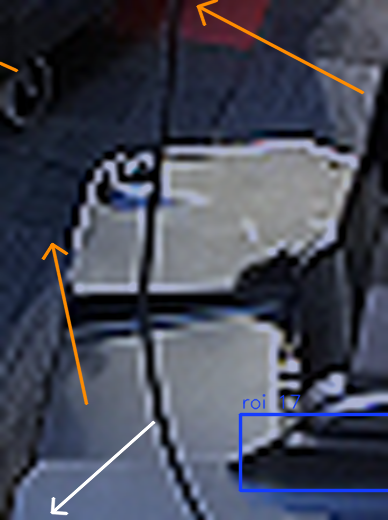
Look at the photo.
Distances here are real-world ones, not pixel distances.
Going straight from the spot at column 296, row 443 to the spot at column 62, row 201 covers 0.797 metres.
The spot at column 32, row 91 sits 1.334 metres from the camera.
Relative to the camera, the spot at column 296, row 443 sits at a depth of 0.512 metres.
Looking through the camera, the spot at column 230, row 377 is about 0.634 metres away.
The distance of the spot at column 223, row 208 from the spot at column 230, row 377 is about 0.221 metres.
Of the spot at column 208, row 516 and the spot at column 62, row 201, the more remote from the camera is the spot at column 62, row 201.
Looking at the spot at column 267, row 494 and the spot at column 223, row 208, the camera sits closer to the spot at column 267, row 494.
